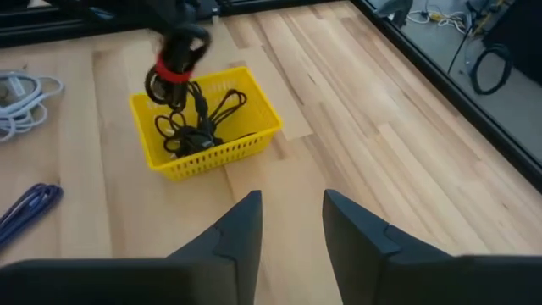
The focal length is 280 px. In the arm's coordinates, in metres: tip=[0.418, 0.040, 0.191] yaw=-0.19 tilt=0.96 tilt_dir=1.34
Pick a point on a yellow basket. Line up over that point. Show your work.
Yellow basket: pixel (207, 127)
Where the gripper would land: (266, 286)
Error right in the picture ≈ -0.076 m
Error up in the picture ≈ 0.168 m
Picture right, in the arm's axes = (cos(yaw), sin(yaw)) = (cos(-0.19), sin(-0.19)) = (0.982, -0.189)
Picture up, in the arm's axes = (-sin(yaw), cos(yaw)) = (0.189, 0.982)
Move = error right × picture right + error up × picture up = -0.076 × (0.982, -0.189) + 0.168 × (0.189, 0.982) = (-0.043, 0.179) m
New position = tip + move = (0.418, 0.040) + (-0.043, 0.179) = (0.375, 0.219) m
Distance to move = √((-0.043)² + 0.179²) = 0.184 m
Lined up already (within 0.02 m)? 0.184 ≥ 0.02, so no
